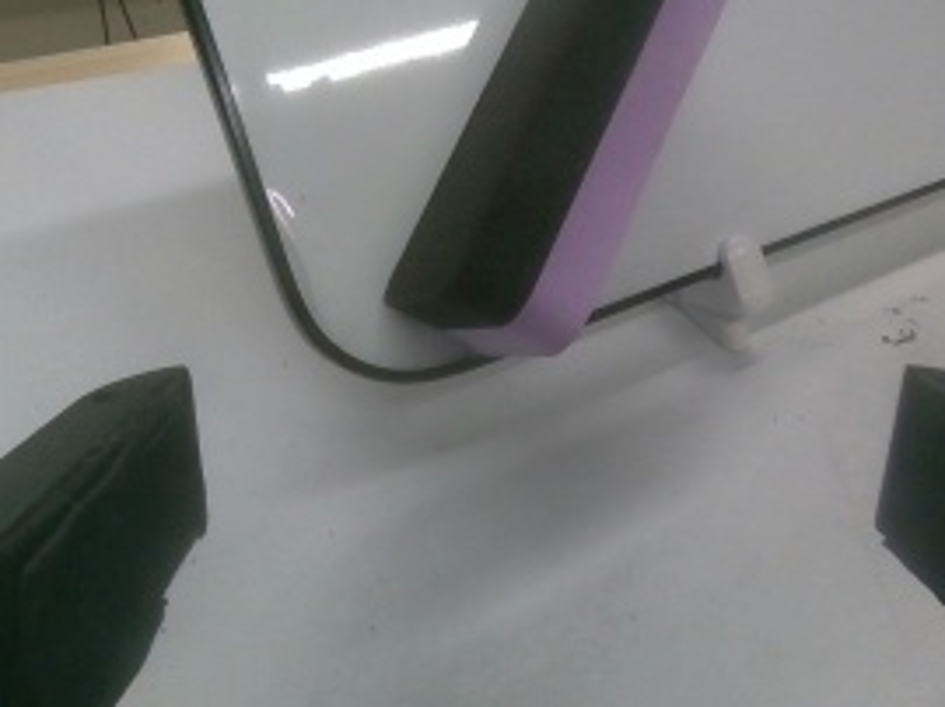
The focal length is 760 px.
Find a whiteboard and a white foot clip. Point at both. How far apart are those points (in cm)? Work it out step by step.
Whiteboard: pixel (918, 50), depth ~ 24.6 cm
White foot clip: pixel (733, 295), depth ~ 21.8 cm
Gap across the image ~ 10.9 cm
Depth gap = 24.6 - 21.8 = 2.8 cm
Straight-line distance = sqrt(gap across the image**2 + depth gap**2) = sqrt(10.9**2 + 2.8**2) = 11.3 cm
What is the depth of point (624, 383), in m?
0.222
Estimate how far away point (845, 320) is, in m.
0.243
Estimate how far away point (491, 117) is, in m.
0.177
